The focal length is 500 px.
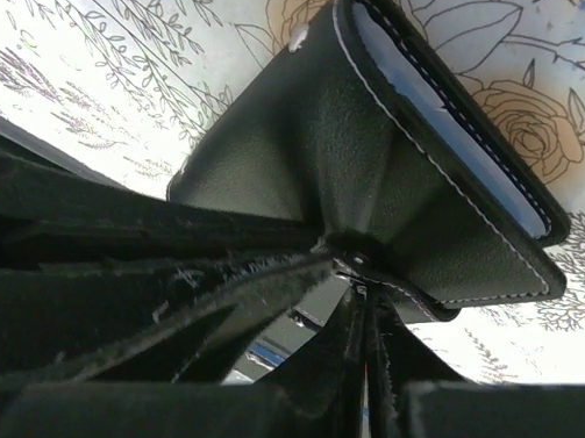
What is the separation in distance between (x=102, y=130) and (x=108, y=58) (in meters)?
0.04

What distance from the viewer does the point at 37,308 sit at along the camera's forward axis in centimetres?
7.0

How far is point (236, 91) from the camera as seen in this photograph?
140mm

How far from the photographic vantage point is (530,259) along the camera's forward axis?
99mm

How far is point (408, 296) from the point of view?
132 millimetres

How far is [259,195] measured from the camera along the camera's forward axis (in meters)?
0.14

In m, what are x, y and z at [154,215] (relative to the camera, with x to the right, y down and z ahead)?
(-0.026, -0.001, 0.102)

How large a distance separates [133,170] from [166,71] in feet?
0.23

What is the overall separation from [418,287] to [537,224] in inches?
1.47

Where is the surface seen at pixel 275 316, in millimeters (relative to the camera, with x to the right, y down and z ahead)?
(-4, 24, 127)

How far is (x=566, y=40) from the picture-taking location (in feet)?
0.27

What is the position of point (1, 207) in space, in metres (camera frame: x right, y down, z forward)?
(-0.041, -0.002, 0.079)

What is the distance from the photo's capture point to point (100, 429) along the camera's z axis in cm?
3.4

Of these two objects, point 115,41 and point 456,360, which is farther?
point 456,360

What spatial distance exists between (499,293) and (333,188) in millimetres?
46

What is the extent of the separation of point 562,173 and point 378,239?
0.04 m

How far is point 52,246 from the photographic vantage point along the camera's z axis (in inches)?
3.36

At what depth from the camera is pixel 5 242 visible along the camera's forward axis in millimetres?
81

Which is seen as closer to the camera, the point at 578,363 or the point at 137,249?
the point at 137,249

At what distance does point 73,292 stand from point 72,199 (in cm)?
2.2

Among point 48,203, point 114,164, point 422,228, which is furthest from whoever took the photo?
point 114,164

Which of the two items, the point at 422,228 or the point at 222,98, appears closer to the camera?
the point at 422,228

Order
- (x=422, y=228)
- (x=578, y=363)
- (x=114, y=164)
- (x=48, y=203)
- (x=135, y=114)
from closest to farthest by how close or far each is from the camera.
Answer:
(x=48, y=203), (x=422, y=228), (x=578, y=363), (x=135, y=114), (x=114, y=164)
